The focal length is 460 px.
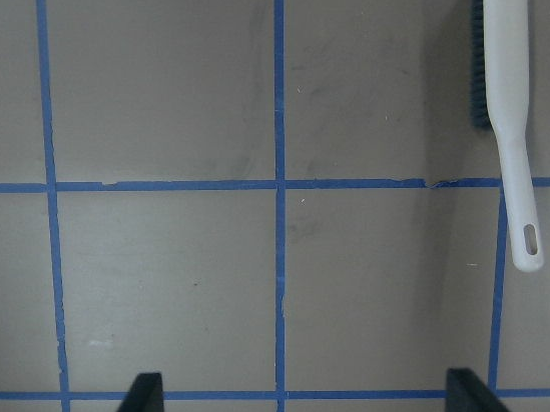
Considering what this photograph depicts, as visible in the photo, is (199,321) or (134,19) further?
(199,321)

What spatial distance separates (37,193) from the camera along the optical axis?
496mm

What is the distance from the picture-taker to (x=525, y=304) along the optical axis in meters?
0.511

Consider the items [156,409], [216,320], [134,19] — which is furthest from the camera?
[216,320]

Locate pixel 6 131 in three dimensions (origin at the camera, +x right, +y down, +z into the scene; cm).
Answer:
(-28.3, -7.9, 48.6)

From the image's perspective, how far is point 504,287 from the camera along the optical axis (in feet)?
1.668

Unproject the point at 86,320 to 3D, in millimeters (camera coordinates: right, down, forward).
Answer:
(-210, 128, 514)

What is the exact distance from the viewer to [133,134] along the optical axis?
488 mm

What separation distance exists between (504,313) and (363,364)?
0.544ft

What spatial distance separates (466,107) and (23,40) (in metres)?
0.463

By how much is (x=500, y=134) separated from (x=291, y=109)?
0.667 feet

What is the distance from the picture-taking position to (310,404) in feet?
1.723

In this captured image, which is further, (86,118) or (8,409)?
(8,409)

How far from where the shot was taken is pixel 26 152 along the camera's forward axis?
19.27 inches

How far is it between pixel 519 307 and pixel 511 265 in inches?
1.94

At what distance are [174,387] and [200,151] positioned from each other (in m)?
0.269

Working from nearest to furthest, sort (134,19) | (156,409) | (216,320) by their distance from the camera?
(156,409) → (134,19) → (216,320)

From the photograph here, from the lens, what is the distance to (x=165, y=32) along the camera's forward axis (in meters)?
0.475

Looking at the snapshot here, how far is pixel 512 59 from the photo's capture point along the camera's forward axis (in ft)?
1.396

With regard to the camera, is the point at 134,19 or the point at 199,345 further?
the point at 199,345

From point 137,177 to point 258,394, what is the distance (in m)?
0.278

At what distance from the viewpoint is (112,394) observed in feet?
1.722

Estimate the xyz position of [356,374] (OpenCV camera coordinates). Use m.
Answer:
(0.091, 0.190, 0.521)
